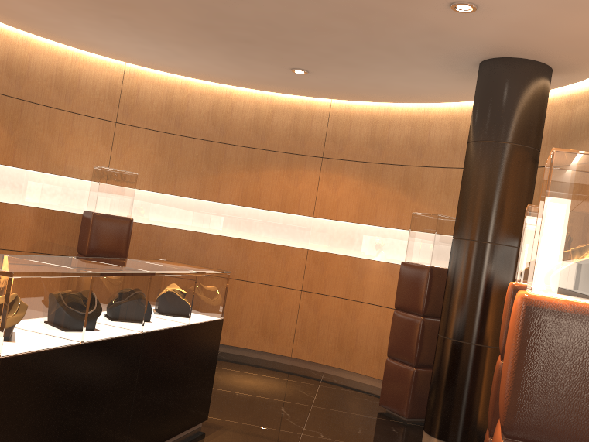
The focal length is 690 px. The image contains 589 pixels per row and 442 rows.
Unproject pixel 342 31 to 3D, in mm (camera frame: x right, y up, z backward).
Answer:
(397, 1567, -5685)

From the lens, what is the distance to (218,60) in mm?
7393

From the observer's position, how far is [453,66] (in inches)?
242

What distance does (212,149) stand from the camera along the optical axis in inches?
341

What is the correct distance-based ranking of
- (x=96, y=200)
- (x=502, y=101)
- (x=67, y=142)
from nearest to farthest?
1. (x=502, y=101)
2. (x=96, y=200)
3. (x=67, y=142)

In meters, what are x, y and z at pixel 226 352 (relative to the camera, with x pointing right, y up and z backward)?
(-0.86, -1.66, -8.65)

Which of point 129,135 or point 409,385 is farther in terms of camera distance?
point 129,135

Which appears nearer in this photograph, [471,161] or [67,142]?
[471,161]

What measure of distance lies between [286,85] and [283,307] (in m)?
2.70

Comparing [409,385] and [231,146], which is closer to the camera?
[409,385]

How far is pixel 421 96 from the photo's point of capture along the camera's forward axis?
24.6ft

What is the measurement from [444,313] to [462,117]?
267cm

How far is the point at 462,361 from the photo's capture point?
5583mm

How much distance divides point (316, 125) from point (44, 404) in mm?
5811

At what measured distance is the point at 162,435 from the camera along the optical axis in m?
4.63

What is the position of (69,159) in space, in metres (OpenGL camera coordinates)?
(-2.62, 0.72, -8.05)

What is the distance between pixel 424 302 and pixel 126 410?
328cm

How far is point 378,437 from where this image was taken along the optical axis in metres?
5.78

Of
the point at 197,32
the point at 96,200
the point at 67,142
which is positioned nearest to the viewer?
the point at 197,32

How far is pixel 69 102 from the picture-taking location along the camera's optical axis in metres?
8.00

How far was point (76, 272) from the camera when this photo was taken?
3.44 m

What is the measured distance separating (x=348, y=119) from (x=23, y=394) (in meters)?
5.95

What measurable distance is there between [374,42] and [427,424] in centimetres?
327
